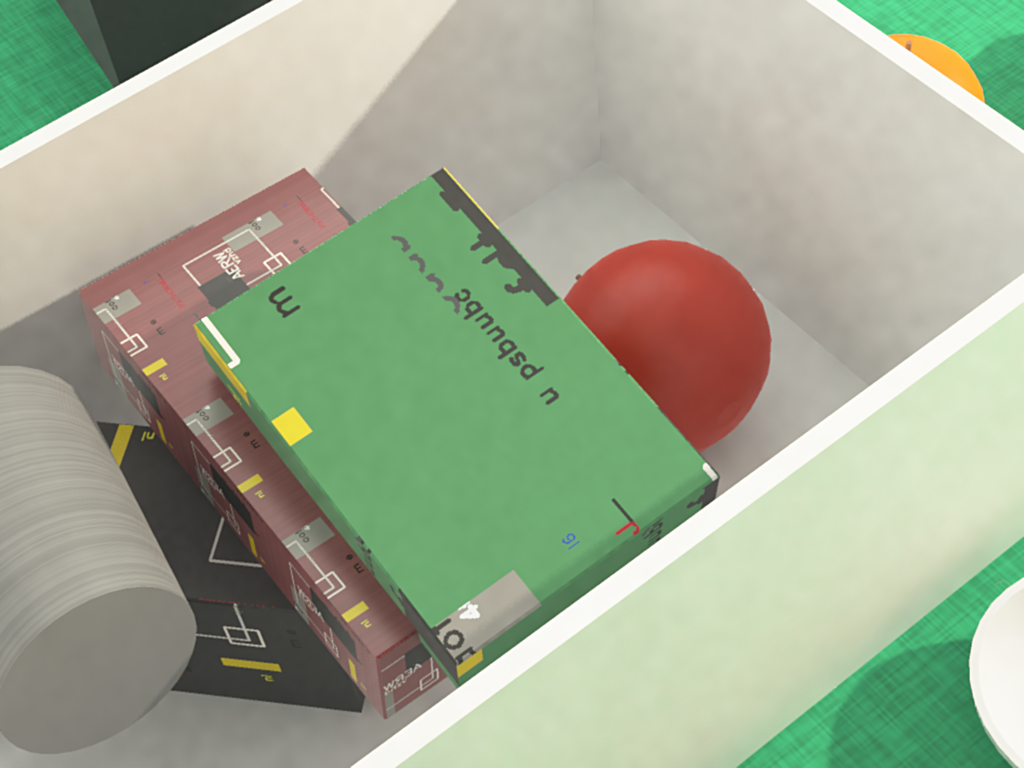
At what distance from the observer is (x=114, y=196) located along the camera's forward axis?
0.599 m

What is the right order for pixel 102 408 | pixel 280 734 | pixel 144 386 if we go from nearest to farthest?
pixel 144 386
pixel 280 734
pixel 102 408

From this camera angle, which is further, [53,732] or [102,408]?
[102,408]

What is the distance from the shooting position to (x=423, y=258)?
0.546 metres

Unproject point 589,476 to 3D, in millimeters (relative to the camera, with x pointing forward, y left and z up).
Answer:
(510, -23, -27)

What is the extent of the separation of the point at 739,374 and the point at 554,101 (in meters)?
0.166

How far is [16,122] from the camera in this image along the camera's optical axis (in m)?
0.820

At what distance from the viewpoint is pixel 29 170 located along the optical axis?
568 millimetres

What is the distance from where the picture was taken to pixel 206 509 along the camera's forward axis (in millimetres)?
588

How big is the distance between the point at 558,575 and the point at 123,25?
1.324 ft

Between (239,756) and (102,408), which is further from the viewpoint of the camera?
(102,408)

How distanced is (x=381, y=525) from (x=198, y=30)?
37.8 centimetres

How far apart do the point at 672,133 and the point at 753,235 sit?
54 mm

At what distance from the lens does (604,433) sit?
20.35 inches

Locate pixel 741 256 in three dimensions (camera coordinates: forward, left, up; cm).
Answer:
(71.3, -9.5, 5.3)

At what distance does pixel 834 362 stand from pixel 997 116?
0.570 feet

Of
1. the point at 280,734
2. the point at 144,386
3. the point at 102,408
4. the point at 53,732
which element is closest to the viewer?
the point at 53,732

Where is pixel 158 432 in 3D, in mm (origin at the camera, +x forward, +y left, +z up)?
(596, 122, -17)

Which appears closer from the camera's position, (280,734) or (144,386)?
(144,386)

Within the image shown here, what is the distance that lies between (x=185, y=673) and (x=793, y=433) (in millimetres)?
249

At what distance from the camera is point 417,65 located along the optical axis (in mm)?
655

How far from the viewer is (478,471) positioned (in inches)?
20.16

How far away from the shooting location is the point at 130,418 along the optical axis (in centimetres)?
67.8
